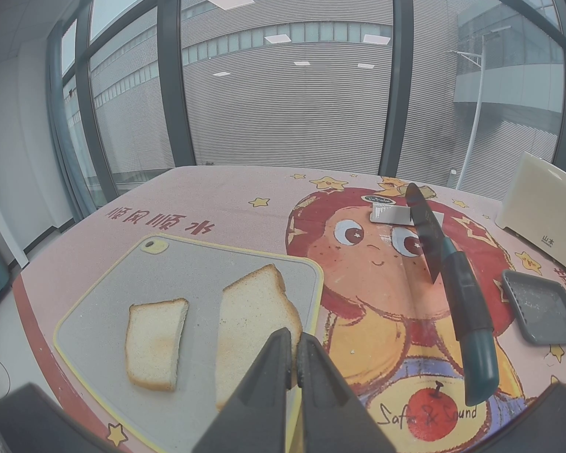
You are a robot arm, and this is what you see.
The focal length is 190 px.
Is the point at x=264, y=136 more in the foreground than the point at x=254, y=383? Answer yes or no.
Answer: No
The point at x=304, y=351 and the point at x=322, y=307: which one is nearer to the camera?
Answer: The point at x=304, y=351
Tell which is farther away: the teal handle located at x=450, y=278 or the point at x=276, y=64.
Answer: The point at x=276, y=64
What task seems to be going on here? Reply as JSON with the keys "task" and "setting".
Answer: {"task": "preparing or cutting food", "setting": "a table by large windows"}
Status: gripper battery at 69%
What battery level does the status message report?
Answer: 69%
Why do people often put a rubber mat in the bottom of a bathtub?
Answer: It helps keep people from slipping on the wet surface.
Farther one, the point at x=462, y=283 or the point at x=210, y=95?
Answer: The point at x=210, y=95
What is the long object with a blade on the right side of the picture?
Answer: It is a knife with a dark blade and a teal handle.
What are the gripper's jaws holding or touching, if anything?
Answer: The jaws seem to be at the edge of a slice of bread, though it isn't clear whether they are gripping it.
